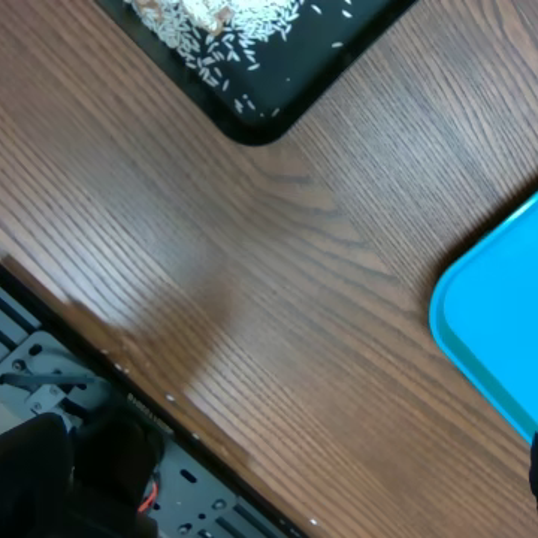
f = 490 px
Query: Tell me the distance between the camera and the black tray at x=299, y=60.
Result: ~11.8 inches
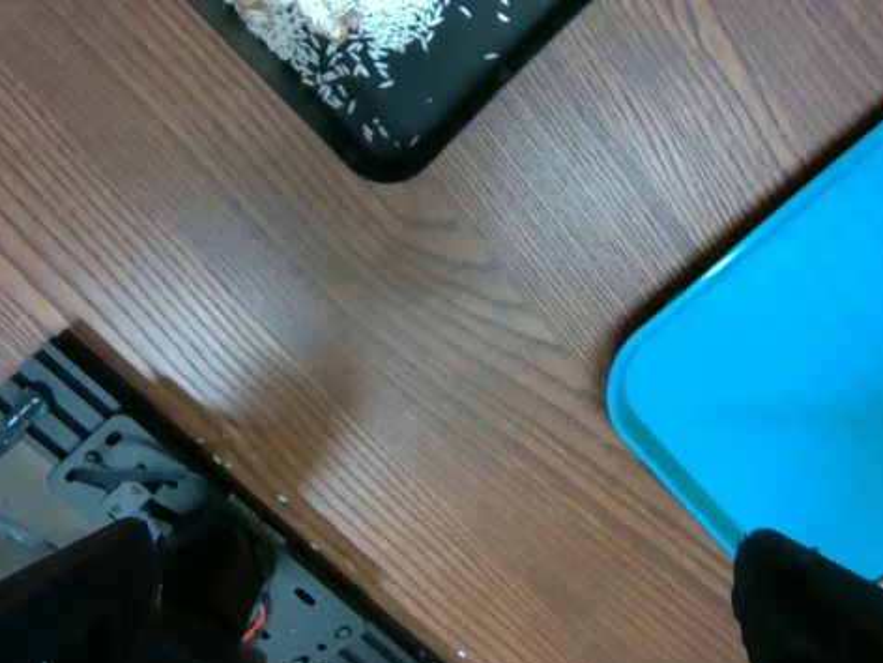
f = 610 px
Query: Tell me the distance between the camera and the black tray at x=444, y=75.
Result: ~11.7 inches
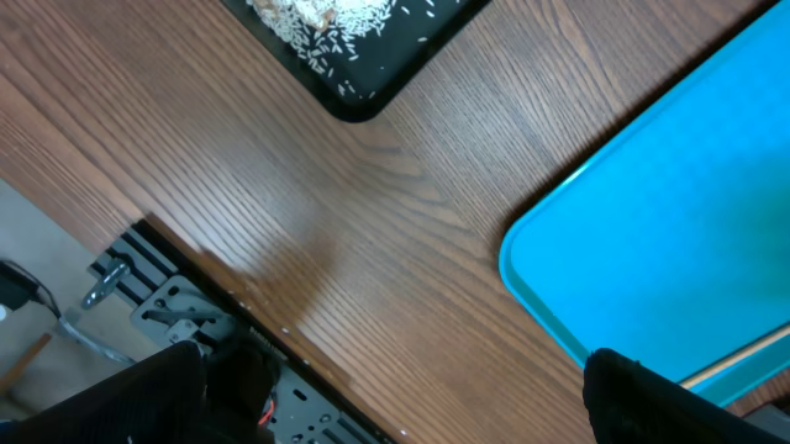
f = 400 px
Query: Tell me the distance between the camera and the black tray at x=393, y=53.
Result: ~11.9 inches
